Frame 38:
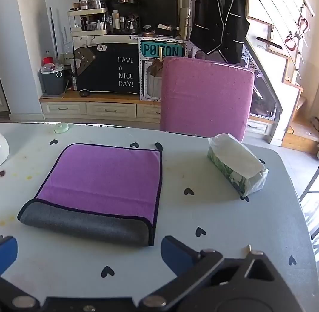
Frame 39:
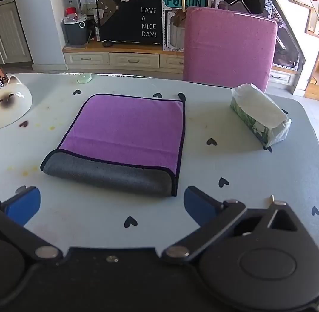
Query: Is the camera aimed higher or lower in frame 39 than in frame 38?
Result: lower
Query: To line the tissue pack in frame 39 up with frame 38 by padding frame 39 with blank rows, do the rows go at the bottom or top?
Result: top
